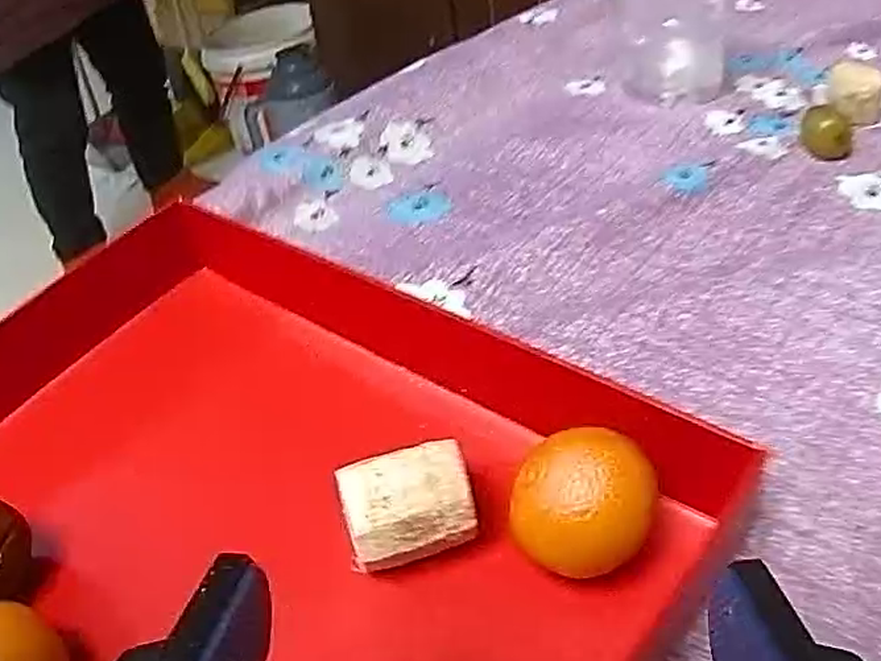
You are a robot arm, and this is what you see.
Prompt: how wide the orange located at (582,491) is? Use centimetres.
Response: 3.4 centimetres

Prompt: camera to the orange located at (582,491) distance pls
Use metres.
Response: 0.182 metres

